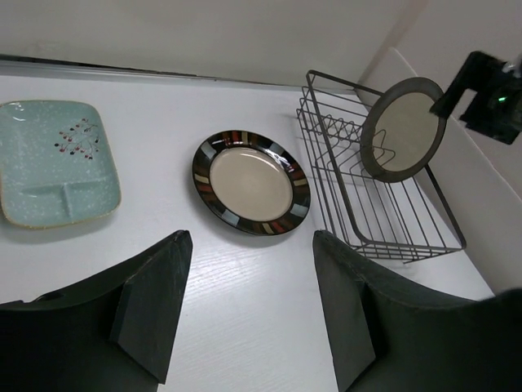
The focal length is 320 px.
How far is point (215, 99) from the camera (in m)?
0.67
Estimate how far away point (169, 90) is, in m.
0.62
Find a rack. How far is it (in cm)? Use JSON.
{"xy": [387, 220], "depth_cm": 68.4}
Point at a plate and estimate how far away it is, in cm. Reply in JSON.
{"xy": [250, 183], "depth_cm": 56.8}
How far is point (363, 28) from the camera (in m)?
0.79
